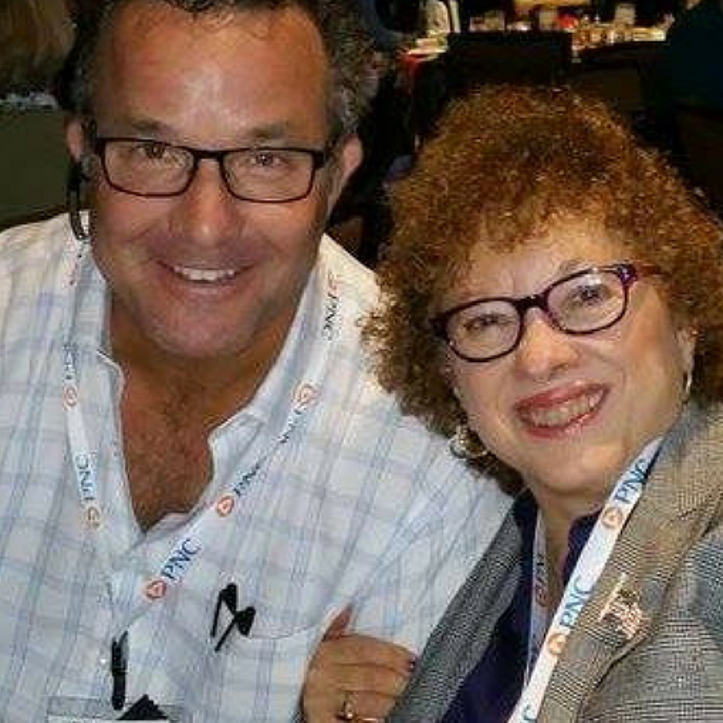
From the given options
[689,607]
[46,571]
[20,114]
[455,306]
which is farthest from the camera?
[20,114]

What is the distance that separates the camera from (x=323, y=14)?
1937mm

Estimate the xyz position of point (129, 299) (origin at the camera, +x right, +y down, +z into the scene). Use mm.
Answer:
(-253, -68, 1932)

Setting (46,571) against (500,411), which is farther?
(46,571)

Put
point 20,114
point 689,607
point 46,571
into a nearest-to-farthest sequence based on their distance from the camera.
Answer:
point 689,607
point 46,571
point 20,114

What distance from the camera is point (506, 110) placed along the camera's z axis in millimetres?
1792

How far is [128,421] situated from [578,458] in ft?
2.08

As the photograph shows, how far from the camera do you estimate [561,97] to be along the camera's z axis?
1823 mm

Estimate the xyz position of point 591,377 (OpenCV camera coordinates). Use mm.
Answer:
(213, 14, 1622)

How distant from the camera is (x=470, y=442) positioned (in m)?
1.87

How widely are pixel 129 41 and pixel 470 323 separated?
51 cm

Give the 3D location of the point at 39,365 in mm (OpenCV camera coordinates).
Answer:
(-373, 5, 2045)

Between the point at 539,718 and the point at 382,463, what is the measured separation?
0.50 meters

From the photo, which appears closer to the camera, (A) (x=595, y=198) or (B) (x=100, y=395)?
(A) (x=595, y=198)

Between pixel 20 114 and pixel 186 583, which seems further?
pixel 20 114

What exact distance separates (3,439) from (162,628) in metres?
0.29

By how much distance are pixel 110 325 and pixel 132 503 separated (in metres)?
0.22

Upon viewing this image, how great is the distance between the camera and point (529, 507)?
181 cm

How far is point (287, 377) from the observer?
1990mm

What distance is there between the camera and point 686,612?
1416mm

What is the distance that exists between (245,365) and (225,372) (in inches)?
0.9

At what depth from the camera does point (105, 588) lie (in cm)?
197

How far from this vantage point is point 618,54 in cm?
735
